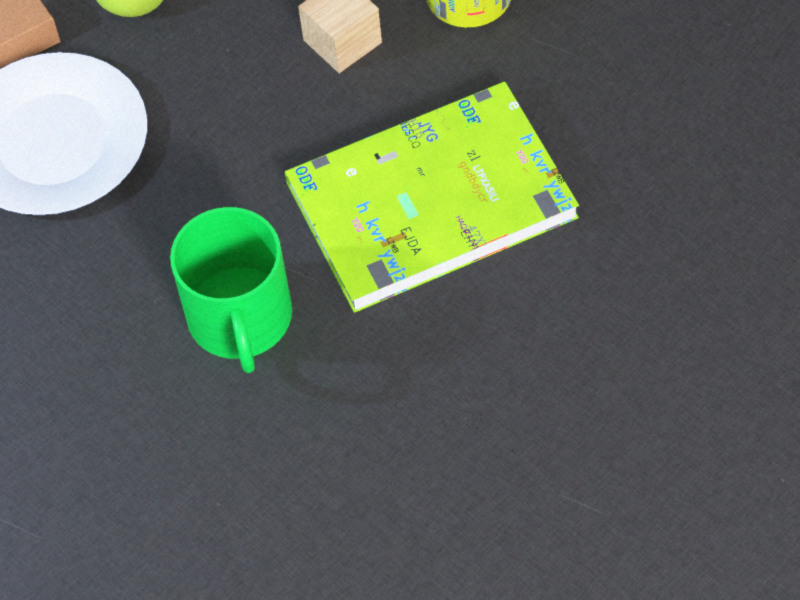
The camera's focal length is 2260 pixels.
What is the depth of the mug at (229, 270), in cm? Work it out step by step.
Actual size ≈ 12.1 cm
Endpoints: (213, 209), (253, 355)
Size in pixels = √((253 − 213)² + (355 − 209)²) = 151 px
Distance = focal length × actual size ÷ size in pixels = 2260 × 12.1 ÷ 151 = 181.1 cm
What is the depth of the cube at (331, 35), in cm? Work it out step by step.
Actual size ≈ 6.9 cm
Endpoints: (303, 38), (380, 30)
Size in pixels = √((380 − 303)² + (38 − 30)²) = 77 px
Distance = focal length × actual size ÷ size in pixels = 2260 × 6.9 ÷ 77 = 202.5 cm
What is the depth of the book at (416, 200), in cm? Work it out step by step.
Actual size ≈ 20.8 cm
Endpoints: (318, 242), (543, 147)
Size in pixels = √((543 − 318)² + (242 − 147)²) = 244 px
Distance = focal length × actual size ÷ size in pixels = 2260 × 20.8 ÷ 244 = 192.7 cm
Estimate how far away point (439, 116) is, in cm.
192.8
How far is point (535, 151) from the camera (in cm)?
190.5
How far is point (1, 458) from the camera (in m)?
1.809
